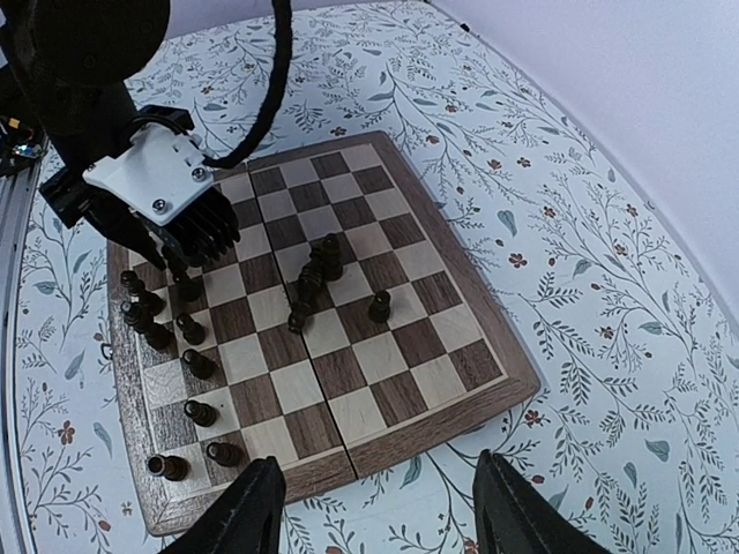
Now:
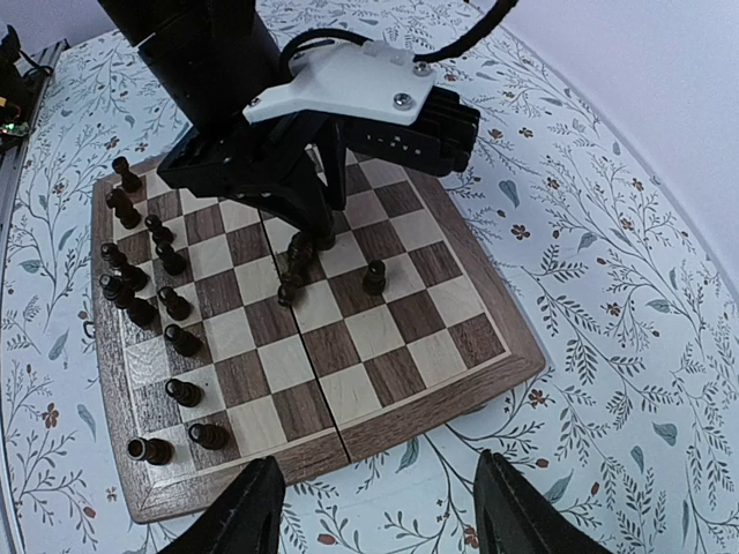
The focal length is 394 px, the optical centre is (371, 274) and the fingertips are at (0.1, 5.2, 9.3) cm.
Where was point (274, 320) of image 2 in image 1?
[285, 345]
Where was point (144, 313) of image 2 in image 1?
[161, 337]
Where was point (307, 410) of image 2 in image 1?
[317, 430]
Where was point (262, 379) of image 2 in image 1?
[275, 401]
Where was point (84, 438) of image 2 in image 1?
[100, 454]
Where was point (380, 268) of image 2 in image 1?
[385, 297]
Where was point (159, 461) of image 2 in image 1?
[177, 477]
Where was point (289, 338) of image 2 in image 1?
[300, 363]
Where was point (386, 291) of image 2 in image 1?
[390, 319]
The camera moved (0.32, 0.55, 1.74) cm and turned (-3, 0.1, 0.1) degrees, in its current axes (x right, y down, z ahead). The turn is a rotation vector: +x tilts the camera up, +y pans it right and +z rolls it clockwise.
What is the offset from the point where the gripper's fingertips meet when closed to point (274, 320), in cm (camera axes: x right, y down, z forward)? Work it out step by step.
Match in image 1: (285, 345)
Lens distortion: small
Corrected for the turn = (285, 345) rotated by (3, -0.1, -0.1) degrees = (285, 324)
Shift in x = 285 - 274 = 11 px
Pixels from centre = 285 - 371 = -86 px
Depth = (focal length * move right - pixels from centre * move ahead) / shift = (394 * 0.32 - (-86) * 1.74) / 11 = (126.08 - (-149.64)) / 11 = 275.72 / 11 = 25.1 cm
Right of the camera = (x - centre x) * depth / focal length = (274 - 371) * 25.1 / 394 = -6.2 cm
Down from the camera = (y - centre y) * depth / focal length = (320 - 274) * 25.1 / 394 = 2.9 cm
From the fingertips = (right, down, depth) - fingertips = (-6.2, 2.9, 25.1) - (0.1, 5.2, 9.3) = (-6.3, -2.3, 15.8) cm
Is that point where the fingertips would close? no
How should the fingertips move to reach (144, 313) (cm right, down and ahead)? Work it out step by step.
Match in image 1: (161, 337)
Lens distortion: too large to triangulate
Depth by eye: about 22.9 cm
Right of the camera: about -14.9 cm
Down from the camera: about 2.6 cm
From the fingertips = (right, down, depth) - fingertips = (-14.9, 2.6, 22.9) - (0.1, 5.2, 9.3) = (-15.0, -2.6, 13.6) cm
Is that point where the fingertips would close? no
